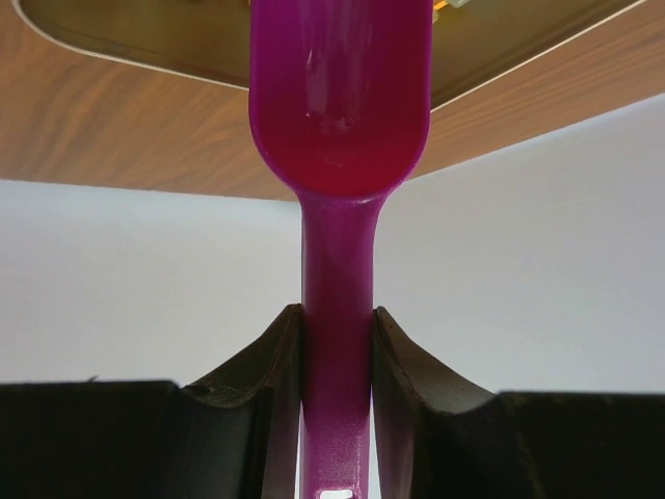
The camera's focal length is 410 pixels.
1. Which object lies further away from the lens, point (229, 219) or point (142, 185)?
point (229, 219)
2. Which object lies further away from the lens, point (246, 366) or point (182, 166)?
point (182, 166)
3. Which object lies further away from the lens, point (431, 210) or point (250, 468)?
point (431, 210)
4. camera to point (268, 220) distance pls
(in cm)
70.0
5. Judging from the image, how far is point (142, 185) from point (431, 210)? (in cm)
38.5
